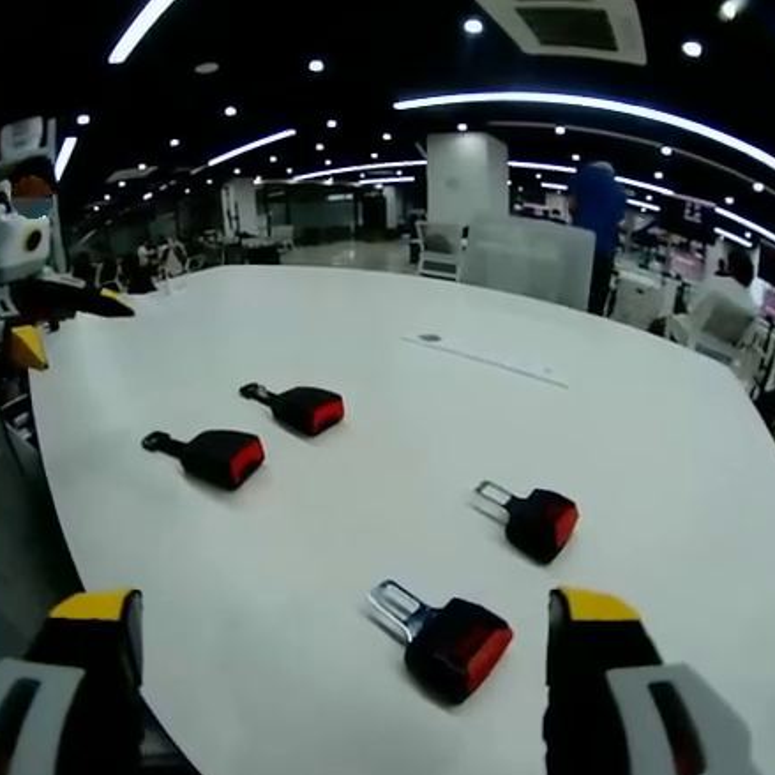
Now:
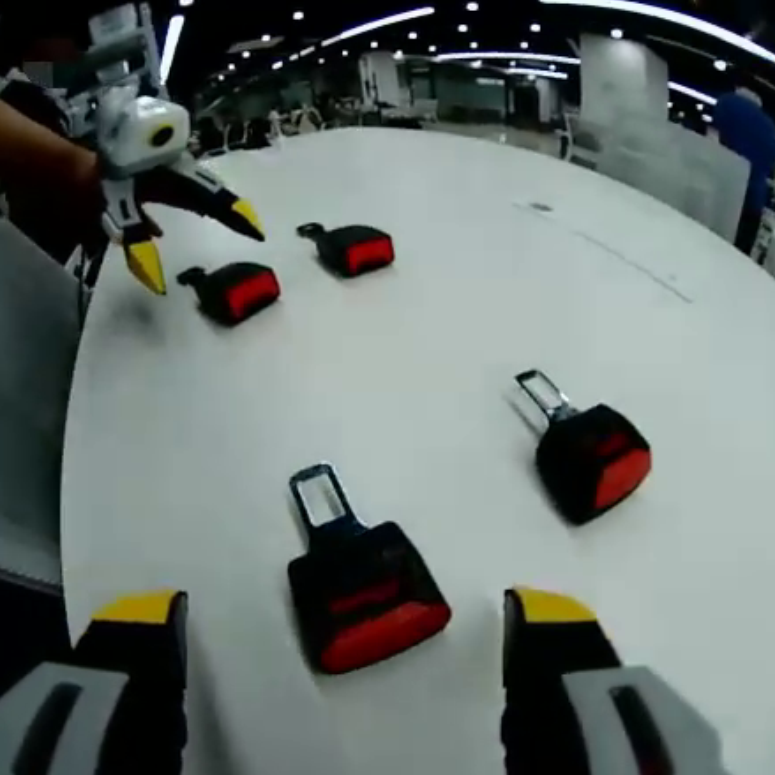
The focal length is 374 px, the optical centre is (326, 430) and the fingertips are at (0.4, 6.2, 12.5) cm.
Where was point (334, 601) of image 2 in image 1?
[452, 653]
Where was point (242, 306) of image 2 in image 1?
[239, 473]
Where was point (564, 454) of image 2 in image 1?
[523, 524]
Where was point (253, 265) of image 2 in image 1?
[234, 433]
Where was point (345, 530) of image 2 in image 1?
[427, 614]
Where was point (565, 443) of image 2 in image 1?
[522, 518]
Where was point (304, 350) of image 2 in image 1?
[307, 503]
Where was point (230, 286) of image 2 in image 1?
[228, 458]
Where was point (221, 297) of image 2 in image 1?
[223, 468]
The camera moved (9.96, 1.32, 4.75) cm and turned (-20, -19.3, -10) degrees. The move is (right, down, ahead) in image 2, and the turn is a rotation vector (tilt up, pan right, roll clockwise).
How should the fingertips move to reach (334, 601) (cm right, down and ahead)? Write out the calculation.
Same point in image 1: (452, 653)
Lens distortion: too large to triangulate
Depth ≈ 11.0 cm
Right of the camera ≈ 0.2 cm
Down from the camera ≈ 5.4 cm
Offset = (right, down, depth) - fingertips = (0.2, 5.4, 11.0) - (0.4, 6.2, 12.5) = (-0.2, -0.8, -1.5) cm
Would closing now pinch that exact spot? yes
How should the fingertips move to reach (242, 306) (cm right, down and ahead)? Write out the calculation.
Same point in image 1: (239, 473)
Lens distortion: small
Without the rotation = (239, 473) rotated by (20, 19.3, 10) degrees = (372, 336)
Shift in x = 372 - 242 = 130 px
Pixels from centre = 372 - 326 = 46 px
Depth = (focal length * move right - pixels from centre * move ahead) / shift = (374 * 9.96 - 46 * 4.75) / 130 = (3725.04 - 218.5) / 130 = 3506.54 / 130 = 27.0 cm
Right of the camera ≈ -6.4 cm
Down from the camera ≈ -9.5 cm
Offset = (right, down, depth) - fingertips = (-6.4, -9.5, 27.0) - (0.4, 6.2, 12.5) = (-6.8, -15.7, 14.5) cm
Would closing now pinch that exact spot? no
